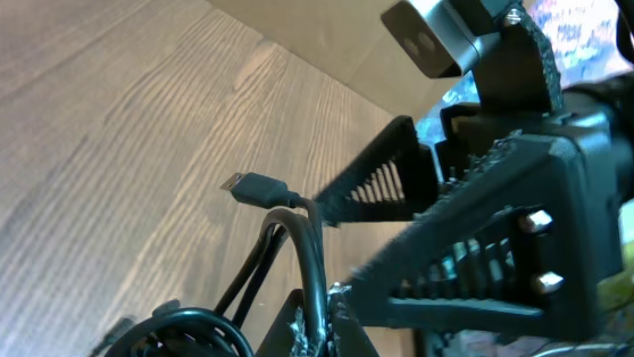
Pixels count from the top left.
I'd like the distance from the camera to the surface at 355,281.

4.7 inches

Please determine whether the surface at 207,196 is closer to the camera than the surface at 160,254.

no

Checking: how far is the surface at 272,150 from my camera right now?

23.7 inches

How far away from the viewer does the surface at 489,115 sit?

6.2 inches

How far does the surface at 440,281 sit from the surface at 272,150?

19.8 inches

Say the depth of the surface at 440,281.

4.7 inches

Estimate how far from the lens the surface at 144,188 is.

17.2 inches

